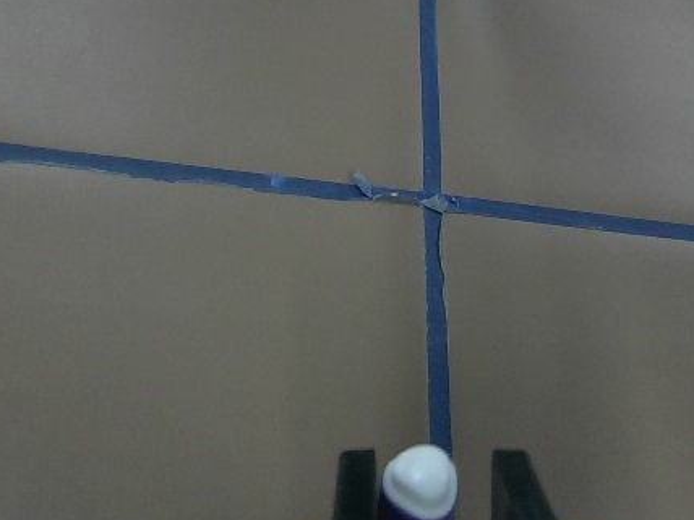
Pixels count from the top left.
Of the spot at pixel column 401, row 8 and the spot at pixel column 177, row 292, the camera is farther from the spot at pixel column 401, row 8.
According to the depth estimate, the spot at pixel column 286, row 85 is 38.1 cm from the camera.
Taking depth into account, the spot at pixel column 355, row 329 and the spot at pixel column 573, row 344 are 10.8 cm apart.
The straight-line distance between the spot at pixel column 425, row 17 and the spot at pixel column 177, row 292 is 21.4 cm.
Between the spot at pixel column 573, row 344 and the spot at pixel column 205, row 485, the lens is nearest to the spot at pixel column 205, row 485.
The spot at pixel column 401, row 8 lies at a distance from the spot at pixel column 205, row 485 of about 27.3 cm.
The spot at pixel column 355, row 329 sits 33.9 cm from the camera.
